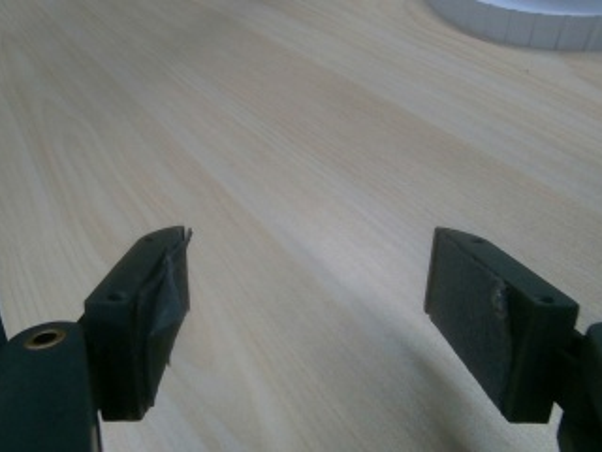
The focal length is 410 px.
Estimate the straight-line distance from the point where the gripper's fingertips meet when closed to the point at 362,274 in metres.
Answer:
0.042

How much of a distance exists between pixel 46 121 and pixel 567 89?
27.4cm

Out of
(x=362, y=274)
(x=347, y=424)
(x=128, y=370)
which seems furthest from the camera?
(x=362, y=274)

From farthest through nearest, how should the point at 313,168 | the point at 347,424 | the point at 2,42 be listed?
the point at 2,42, the point at 313,168, the point at 347,424

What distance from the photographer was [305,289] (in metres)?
0.149

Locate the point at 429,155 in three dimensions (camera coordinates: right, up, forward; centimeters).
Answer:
(5.1, 2.8, 16.7)

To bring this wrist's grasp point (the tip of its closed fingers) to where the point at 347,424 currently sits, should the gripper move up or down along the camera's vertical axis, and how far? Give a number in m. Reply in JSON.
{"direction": "down", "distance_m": 0.051}

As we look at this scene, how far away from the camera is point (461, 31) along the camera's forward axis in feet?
0.655

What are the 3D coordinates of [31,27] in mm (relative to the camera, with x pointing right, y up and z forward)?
(-219, 161, 313)

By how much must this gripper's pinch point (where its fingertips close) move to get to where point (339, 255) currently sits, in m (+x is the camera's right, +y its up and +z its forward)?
(0.014, -0.002, 0.040)

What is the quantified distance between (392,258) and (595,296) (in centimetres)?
6.0

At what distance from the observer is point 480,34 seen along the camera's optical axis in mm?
195

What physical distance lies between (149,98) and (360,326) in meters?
0.177

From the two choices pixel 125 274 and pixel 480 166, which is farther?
pixel 480 166

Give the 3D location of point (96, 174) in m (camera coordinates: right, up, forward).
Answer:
(-0.107, 0.027, 0.206)

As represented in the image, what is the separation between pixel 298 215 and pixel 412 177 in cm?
4.7

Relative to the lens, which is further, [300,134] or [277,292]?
[300,134]

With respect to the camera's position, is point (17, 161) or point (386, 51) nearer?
point (386, 51)

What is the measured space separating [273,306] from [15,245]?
5.52 inches

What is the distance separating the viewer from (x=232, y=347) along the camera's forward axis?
0.469 ft

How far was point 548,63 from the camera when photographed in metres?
0.178

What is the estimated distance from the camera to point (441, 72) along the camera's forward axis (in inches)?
7.45

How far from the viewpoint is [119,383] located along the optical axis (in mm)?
66

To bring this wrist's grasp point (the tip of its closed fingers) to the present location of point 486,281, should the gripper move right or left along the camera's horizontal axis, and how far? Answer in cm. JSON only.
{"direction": "right", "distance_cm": 3.6}

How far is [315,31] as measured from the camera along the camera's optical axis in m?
0.226

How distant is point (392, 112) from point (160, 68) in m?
0.145

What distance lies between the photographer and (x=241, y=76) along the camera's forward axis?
0.221 metres
